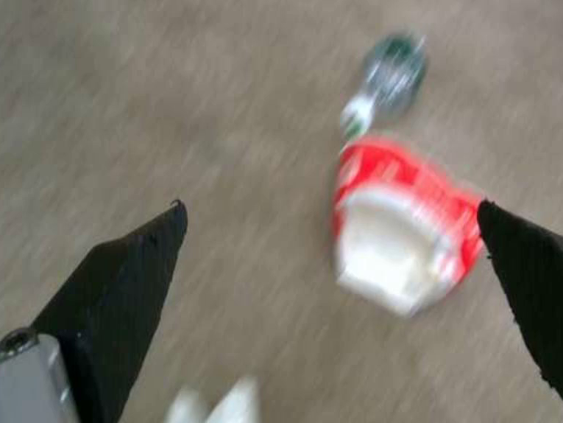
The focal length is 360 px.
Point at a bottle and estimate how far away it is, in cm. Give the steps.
Location: (397, 63)
Edge pixels: (363, 79), (412, 100)
Size in the image = √((412 - 363)² + (100 - 79)²) = 53 px
Actual size ≈ 6.5 cm
Distance from the camera = focal length · actual size / size in the image = 360 · 6.5 / 53 = 44.2 cm
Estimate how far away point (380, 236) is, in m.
0.306
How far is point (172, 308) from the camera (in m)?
0.268
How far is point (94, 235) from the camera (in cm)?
29.1
